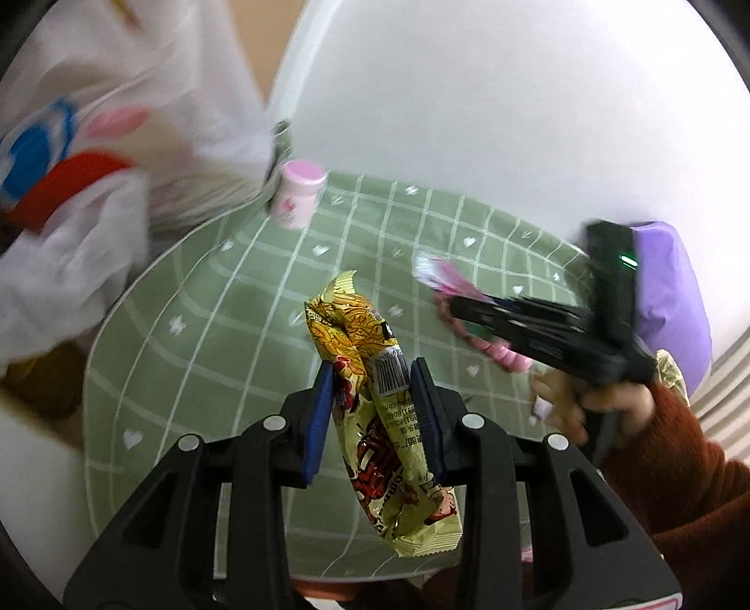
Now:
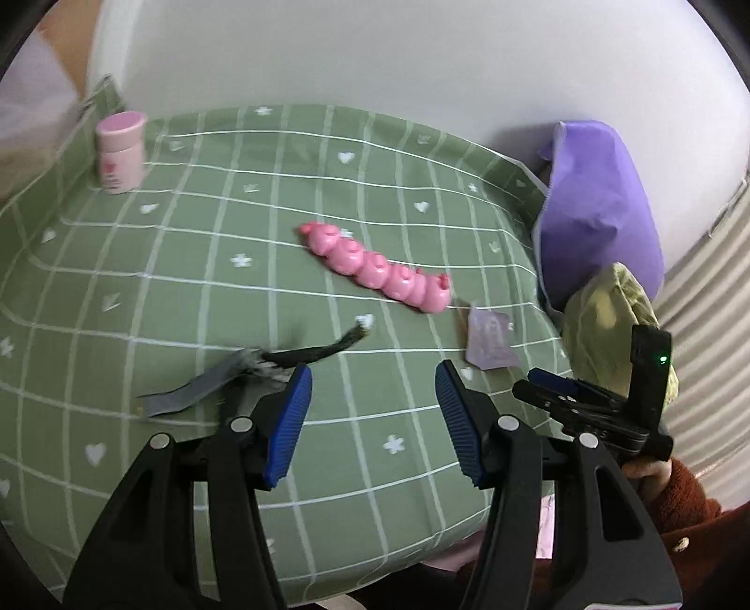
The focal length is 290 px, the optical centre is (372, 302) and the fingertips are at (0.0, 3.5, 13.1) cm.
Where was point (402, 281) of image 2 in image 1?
[501, 347]
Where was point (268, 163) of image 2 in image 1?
[410, 234]
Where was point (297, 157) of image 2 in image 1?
[434, 235]
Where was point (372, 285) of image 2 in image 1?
[481, 346]
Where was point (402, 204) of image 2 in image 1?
[504, 285]
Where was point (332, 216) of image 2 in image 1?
[455, 288]
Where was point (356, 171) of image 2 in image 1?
[475, 254]
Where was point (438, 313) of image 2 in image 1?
[519, 373]
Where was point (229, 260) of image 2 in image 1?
[387, 310]
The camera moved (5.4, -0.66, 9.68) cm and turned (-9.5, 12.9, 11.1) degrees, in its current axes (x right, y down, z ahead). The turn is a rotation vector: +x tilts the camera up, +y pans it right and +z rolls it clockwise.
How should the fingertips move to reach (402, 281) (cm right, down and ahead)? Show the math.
Same point in image 1: (501, 347)
Lens distortion: too large to triangulate
Estimated depth ≈ 24.2 cm
Right of the camera = (x − centre x) × depth / focal length = (402 − 372) × 24.2 / 290 = 2.5 cm
Down from the camera = (y − centre y) × depth / focal length = (281 − 302) × 24.2 / 290 = -1.8 cm
Offset = (right, down, depth) − fingertips = (2.5, -1.8, 24.2) − (0.0, 3.5, 13.1) = (2.5, -5.3, 11.1) cm
Is that point where the fingertips would close? no
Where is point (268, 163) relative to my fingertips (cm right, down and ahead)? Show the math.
Same point in image 1: (410, 234)
Lens distortion: too large to triangulate
Estimated depth ≈ 27.1 cm
Right of the camera ≈ -11.2 cm
Down from the camera ≈ -15.0 cm
Offset = (right, down, depth) − fingertips = (-11.2, -15.0, 27.1) − (0.0, 3.5, 13.1) = (-11.2, -18.5, 14.0) cm
Is that point where the fingertips would close? no
